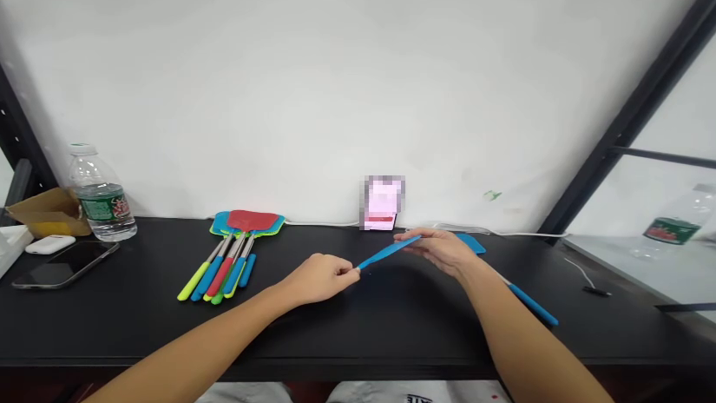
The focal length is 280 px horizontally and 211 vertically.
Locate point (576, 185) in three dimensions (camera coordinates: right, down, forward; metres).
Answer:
(0.493, -0.046, 0.676)

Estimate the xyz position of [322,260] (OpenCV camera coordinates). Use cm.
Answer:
(-5.1, 11.0, 37.9)

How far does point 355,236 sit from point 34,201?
0.65 metres

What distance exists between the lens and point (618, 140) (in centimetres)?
61.5

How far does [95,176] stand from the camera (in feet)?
1.38

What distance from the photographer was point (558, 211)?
2.332ft

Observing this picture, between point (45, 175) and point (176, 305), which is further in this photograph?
point (45, 175)

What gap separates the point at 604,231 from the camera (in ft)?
2.75

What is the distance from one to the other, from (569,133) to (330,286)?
24.86 inches

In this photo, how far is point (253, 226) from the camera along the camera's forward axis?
0.56 metres

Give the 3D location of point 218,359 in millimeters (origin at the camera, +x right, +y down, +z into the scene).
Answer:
(-137, 204, 250)

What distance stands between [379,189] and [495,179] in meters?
0.28

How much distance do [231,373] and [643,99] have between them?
2.995 feet

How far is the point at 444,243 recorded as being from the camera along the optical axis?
428 mm

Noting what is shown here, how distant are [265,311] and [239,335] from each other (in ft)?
0.13

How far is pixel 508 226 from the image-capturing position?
2.411 ft

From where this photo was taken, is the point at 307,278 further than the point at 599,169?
No

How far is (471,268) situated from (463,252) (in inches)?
1.16

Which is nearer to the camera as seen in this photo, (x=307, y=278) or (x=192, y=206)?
(x=307, y=278)

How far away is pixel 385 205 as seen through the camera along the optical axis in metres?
0.62

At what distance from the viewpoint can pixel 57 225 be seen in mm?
459

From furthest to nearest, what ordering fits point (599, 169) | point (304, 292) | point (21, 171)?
1. point (599, 169)
2. point (21, 171)
3. point (304, 292)

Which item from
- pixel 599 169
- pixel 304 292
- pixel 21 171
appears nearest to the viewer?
pixel 304 292
